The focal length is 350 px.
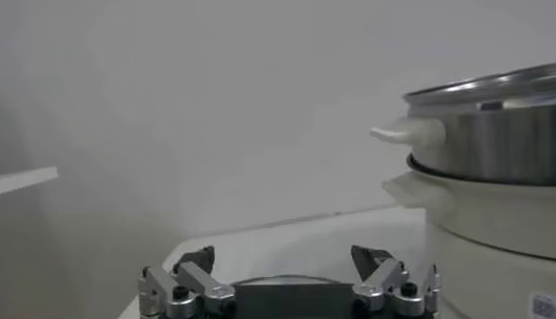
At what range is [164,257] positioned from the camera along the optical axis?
2.403 feet

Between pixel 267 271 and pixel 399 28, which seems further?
pixel 399 28

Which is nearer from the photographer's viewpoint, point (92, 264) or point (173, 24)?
point (173, 24)

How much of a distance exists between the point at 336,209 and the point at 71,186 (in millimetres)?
560

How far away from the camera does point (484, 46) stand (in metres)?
0.632

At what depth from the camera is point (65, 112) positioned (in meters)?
0.685

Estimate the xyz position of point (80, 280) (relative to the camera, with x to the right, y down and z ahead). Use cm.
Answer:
(-45.1, 27.6, 75.3)

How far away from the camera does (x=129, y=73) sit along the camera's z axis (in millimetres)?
666

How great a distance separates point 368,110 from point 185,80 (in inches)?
13.92

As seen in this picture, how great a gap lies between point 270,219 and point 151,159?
0.896 ft

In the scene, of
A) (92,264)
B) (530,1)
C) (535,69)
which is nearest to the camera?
(535,69)

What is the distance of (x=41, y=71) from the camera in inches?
26.46

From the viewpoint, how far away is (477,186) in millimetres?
273

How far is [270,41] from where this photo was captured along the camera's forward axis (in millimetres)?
645

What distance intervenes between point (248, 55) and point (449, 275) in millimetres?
495

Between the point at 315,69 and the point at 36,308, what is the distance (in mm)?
832

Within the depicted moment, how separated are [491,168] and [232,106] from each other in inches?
19.22

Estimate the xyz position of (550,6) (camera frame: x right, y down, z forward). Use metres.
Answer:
(0.470, -0.263, 0.616)

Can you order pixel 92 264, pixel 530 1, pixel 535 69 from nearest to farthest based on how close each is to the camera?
pixel 535 69 < pixel 530 1 < pixel 92 264

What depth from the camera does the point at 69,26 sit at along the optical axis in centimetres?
65.4

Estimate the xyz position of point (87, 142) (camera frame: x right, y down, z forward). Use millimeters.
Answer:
(-393, -35, 694)

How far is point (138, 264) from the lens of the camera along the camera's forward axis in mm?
738
